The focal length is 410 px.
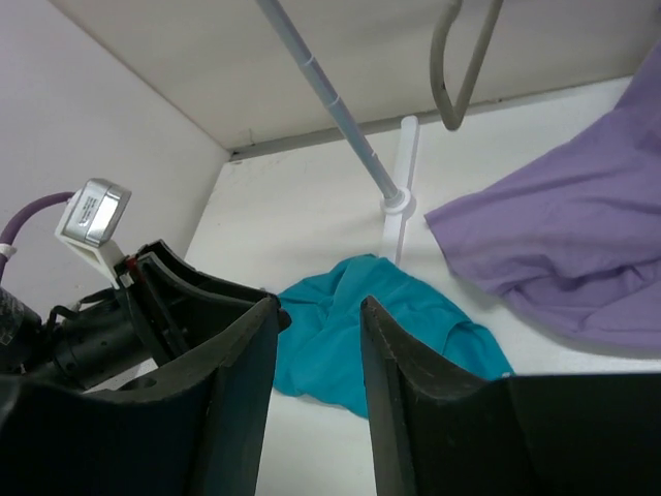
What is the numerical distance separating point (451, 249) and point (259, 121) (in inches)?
22.95

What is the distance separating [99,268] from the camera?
287mm

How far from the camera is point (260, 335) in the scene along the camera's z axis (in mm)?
114

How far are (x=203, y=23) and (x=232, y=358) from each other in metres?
0.82

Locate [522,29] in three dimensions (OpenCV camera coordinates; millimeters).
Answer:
(288, -336, 613)

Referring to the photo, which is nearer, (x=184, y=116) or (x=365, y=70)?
(x=365, y=70)

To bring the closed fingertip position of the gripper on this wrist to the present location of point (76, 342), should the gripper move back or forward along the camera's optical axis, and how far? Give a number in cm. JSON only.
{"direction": "forward", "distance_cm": 13.0}

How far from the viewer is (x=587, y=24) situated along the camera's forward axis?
0.58m

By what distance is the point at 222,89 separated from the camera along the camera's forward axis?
89.5 cm

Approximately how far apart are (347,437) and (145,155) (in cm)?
74.7

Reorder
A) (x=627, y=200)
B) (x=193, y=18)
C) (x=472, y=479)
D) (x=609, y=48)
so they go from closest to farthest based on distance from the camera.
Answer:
1. (x=472, y=479)
2. (x=627, y=200)
3. (x=609, y=48)
4. (x=193, y=18)

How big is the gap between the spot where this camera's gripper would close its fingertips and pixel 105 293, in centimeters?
22.8

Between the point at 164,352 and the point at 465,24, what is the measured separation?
2.082 feet

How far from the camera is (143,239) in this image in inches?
36.63

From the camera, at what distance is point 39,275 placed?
764mm

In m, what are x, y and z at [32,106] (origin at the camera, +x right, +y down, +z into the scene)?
(-0.554, -0.266, 0.745)

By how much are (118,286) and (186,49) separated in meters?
0.70

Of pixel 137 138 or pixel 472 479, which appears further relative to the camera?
pixel 137 138

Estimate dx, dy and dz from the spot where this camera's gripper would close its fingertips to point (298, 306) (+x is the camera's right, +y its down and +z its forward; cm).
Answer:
(-5.1, 7.4, 53.9)

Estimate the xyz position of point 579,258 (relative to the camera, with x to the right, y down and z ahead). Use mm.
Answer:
(296, 9, 484)

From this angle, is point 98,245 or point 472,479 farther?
point 98,245

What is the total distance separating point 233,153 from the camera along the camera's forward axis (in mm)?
1115

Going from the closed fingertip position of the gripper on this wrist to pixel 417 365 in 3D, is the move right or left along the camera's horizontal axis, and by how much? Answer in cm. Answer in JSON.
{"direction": "right", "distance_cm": 2.3}

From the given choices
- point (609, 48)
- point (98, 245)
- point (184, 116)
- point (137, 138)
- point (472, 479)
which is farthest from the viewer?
point (184, 116)

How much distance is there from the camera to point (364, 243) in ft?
2.34

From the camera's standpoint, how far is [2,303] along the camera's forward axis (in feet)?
0.80

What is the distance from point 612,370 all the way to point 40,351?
542mm
